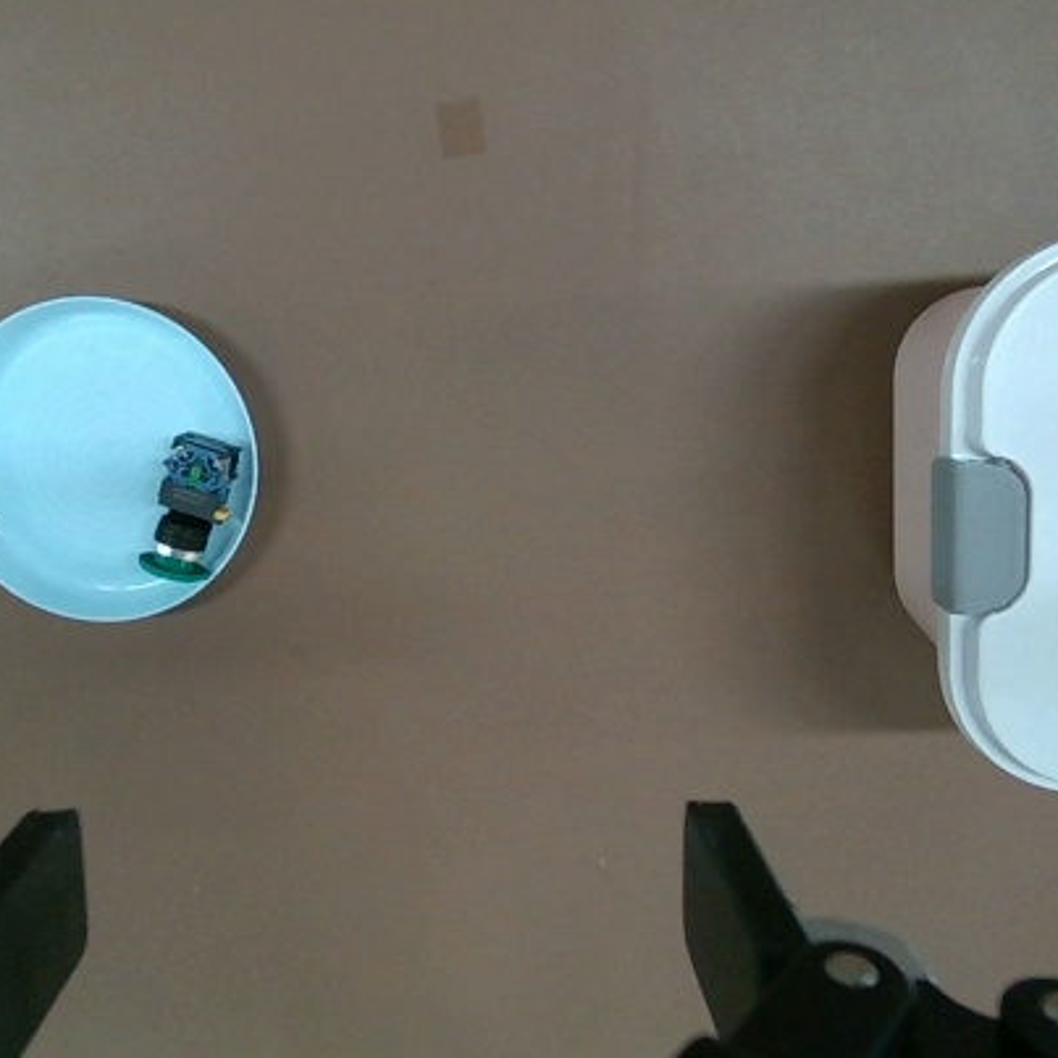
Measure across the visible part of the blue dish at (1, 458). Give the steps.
Physical size ≈ 18.2 cm
Edges: (95, 297), (95, 620)
Apparent size = 620 − 297 = 323 px
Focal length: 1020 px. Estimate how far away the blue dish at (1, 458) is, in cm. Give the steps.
Distance from the camera = focal length × physical size / apparent size = 1020 × 18.2 / 323 = 57.5 cm
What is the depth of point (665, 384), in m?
0.56
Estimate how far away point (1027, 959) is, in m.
0.60
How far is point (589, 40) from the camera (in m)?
0.53
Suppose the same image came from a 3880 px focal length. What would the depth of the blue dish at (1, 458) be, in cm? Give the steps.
Distance from the camera = focal length × physical size / apparent size = 3880 × 18.2 / 323 = 218.6 cm
